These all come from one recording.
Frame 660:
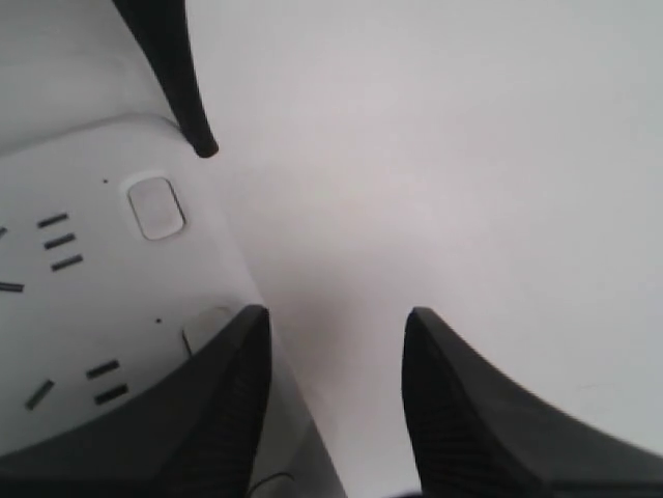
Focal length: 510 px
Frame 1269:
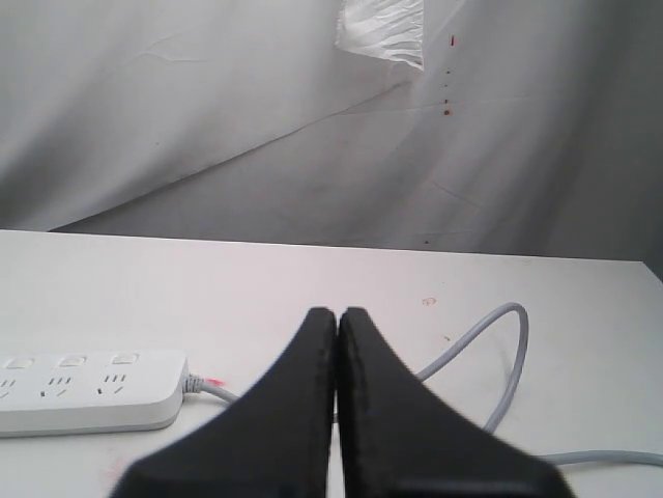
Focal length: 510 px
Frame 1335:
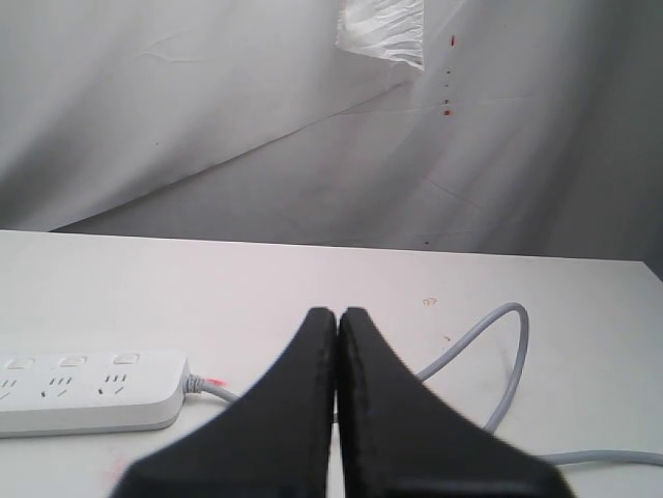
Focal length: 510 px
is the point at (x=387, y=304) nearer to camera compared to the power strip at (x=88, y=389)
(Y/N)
N
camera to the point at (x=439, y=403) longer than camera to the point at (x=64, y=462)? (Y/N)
N
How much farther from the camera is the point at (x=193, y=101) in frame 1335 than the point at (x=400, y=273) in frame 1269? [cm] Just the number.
27.7
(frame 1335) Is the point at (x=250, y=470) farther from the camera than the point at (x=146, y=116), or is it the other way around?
point at (x=146, y=116)
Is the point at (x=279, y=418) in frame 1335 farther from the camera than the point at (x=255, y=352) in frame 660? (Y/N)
N
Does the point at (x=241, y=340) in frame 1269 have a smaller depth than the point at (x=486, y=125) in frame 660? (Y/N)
N
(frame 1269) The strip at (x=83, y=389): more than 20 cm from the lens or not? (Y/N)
Y
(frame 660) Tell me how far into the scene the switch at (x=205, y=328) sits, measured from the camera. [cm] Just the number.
12.7
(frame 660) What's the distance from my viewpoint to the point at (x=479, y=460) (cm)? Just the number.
6.7
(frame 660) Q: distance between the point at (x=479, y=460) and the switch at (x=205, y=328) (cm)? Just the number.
7.9
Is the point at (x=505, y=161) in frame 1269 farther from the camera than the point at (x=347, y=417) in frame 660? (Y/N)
Y
